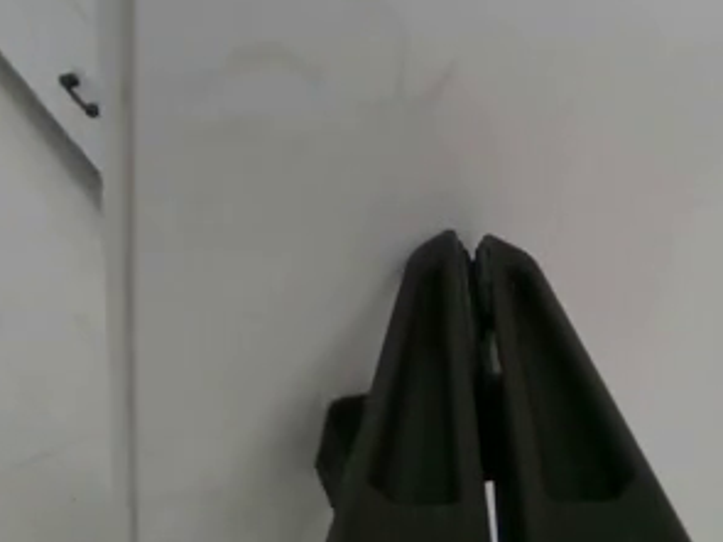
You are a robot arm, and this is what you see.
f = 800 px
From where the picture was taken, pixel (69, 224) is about 1.143 meters away.
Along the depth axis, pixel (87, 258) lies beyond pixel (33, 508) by 0.276 meters.
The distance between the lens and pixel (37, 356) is 0.958 meters.
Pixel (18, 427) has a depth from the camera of 0.882 meters.
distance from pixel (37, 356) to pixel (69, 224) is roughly 0.250 meters
